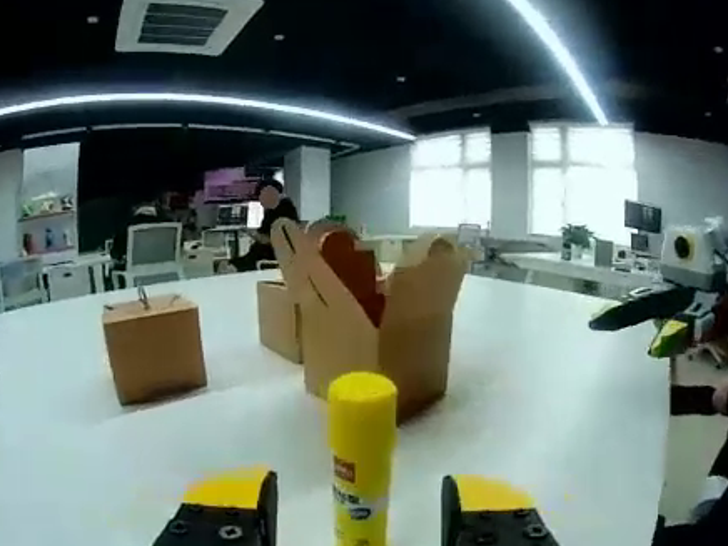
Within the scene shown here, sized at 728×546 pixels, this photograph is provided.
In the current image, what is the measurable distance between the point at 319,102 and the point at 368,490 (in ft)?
15.321

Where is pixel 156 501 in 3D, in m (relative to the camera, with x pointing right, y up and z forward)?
(-0.125, -0.133, 0.150)

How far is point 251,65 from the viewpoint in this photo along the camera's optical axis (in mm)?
2887

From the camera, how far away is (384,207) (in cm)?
607.2

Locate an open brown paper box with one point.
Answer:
(378, 324)

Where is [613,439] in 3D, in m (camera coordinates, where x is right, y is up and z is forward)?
(0.209, -0.128, 0.212)

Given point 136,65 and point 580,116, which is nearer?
point 136,65

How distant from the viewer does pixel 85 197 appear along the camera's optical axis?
3.766 m

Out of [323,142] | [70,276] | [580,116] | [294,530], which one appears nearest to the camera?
[294,530]

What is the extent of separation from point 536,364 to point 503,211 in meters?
4.790

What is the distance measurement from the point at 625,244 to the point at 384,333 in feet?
15.347

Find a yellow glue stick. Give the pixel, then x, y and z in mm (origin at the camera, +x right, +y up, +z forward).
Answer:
(361, 463), at (0, -70, 117)

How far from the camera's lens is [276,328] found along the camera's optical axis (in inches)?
16.20

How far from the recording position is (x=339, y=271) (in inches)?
13.09

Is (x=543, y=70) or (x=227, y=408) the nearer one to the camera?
(x=227, y=408)

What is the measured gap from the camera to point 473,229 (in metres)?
4.798

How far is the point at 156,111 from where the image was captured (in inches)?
146.82

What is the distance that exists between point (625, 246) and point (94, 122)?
7053 millimetres

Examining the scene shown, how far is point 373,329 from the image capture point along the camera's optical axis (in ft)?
0.806
